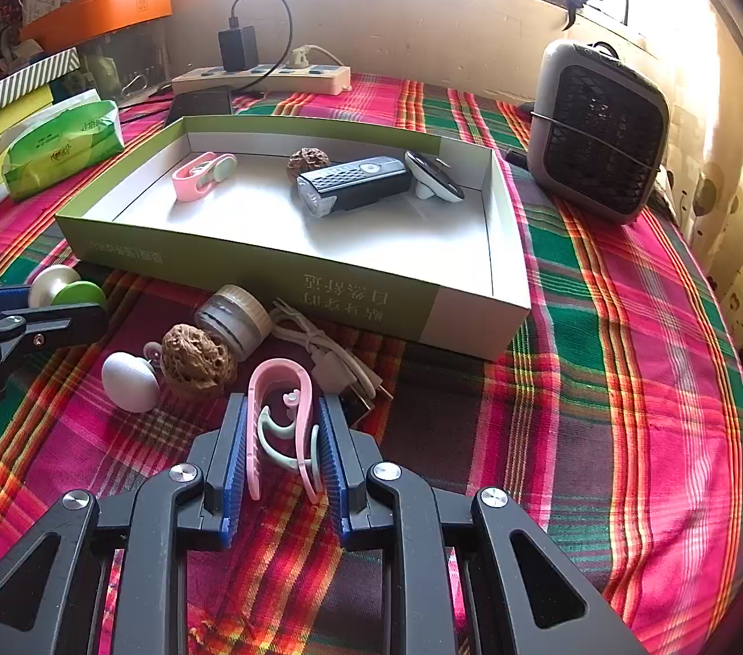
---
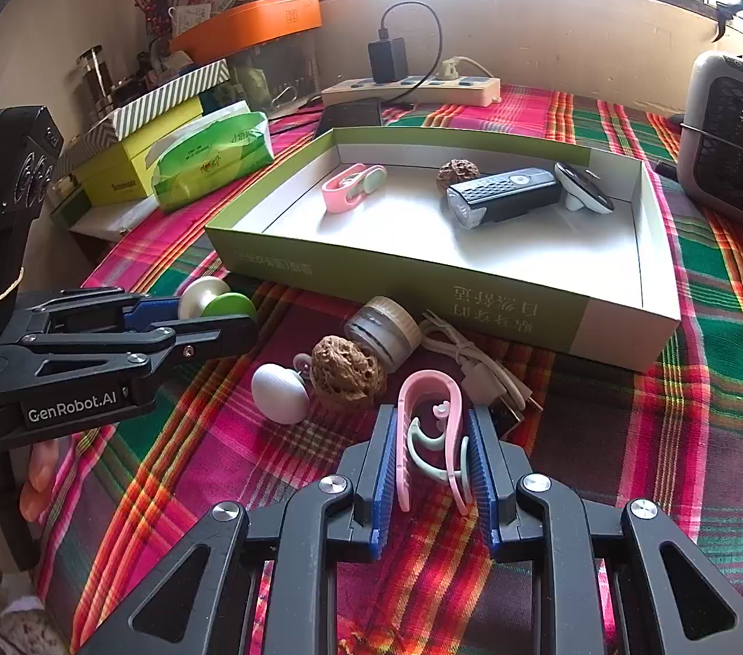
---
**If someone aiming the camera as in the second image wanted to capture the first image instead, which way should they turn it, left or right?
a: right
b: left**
a

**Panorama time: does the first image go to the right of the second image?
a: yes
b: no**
a

